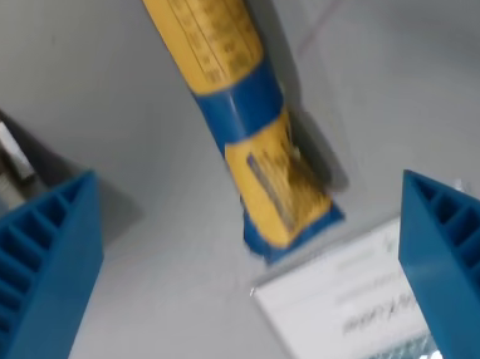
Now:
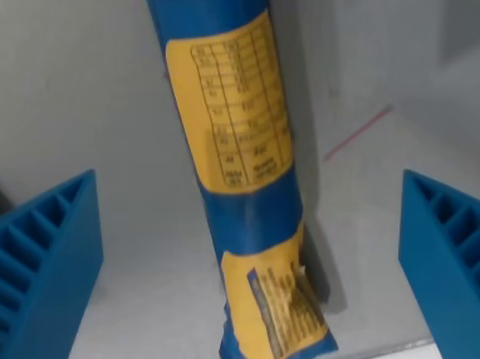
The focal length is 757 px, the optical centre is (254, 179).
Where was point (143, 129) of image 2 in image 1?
[139, 61]
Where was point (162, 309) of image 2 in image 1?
[192, 217]
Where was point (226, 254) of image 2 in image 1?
[226, 146]
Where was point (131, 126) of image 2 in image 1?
[128, 60]
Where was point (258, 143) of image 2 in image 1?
[226, 42]
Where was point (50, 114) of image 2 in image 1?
[60, 64]
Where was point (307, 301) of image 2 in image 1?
[305, 178]
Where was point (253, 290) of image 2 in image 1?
[255, 173]
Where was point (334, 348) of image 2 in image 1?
[341, 218]
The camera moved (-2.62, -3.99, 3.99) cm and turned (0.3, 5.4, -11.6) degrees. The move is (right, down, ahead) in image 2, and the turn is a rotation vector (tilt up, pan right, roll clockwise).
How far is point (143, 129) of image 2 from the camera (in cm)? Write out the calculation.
Same point in image 1: (139, 61)
Lens distortion: small
Corrected for the turn = (139, 61) rotated by (-0.3, -5.4, 11.6) degrees = (92, 35)
Disparity in y = 35 - 129 = -94 px
Pixels from centre = 35 - 179 = -144 px
Depth = (focal length * move down - pixels from centre * move ahead) / disparity = (757 * (-3.99) - (-144) * 3.99) / (-94) = (-3020.43 - (-574.56)) / (-94) = -2445.87 / (-94) = 26.0 cm
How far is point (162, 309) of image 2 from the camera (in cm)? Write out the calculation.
Same point in image 1: (192, 217)
Lens distortion: small
Corrected for the turn = (192, 217) rotated by (-0.3, -5.4, 11.6) degrees = (113, 201)
Disparity in y = 201 - 309 = -108 px
Pixels from centre = 201 - 179 = 22 px
Depth = (focal length * move down - pixels from centre * move ahead) / disparity = (757 * (-3.99) - 22 * 3.99) / (-108) = (-3020.43 - 87.78) / (-108) = -3108.21 / (-108) = 28.8 cm
